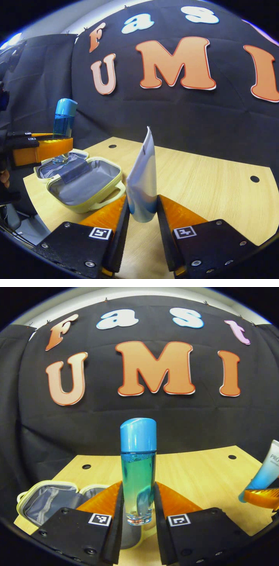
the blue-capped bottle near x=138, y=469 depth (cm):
11.0
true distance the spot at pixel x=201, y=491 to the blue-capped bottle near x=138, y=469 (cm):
47.1
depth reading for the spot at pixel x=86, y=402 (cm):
60.5
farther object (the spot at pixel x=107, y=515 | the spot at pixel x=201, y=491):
spot at pixel x=201, y=491
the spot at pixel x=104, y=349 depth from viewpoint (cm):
49.5
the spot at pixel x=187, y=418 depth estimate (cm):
65.4
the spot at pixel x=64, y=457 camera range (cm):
75.0
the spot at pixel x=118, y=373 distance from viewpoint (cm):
55.2
